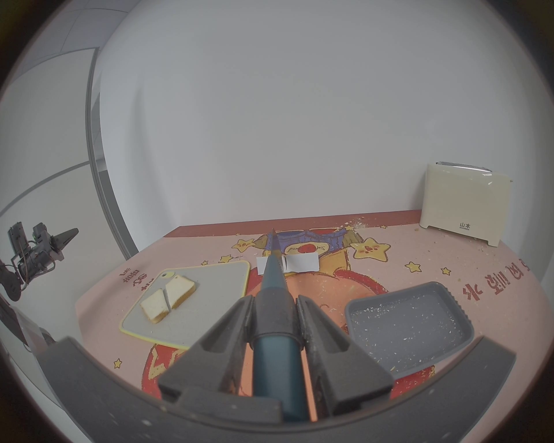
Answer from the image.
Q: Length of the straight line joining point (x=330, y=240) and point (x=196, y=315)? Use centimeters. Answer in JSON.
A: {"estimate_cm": 31}
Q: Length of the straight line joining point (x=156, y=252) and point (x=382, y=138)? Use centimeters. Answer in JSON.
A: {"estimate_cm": 83}
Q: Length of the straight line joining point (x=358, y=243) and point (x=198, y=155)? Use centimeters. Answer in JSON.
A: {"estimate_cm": 61}
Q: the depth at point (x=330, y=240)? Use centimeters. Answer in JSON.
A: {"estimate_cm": 34}
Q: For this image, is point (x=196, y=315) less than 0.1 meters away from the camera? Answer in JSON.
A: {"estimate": false}
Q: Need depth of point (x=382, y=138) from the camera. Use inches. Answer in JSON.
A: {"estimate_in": 13}
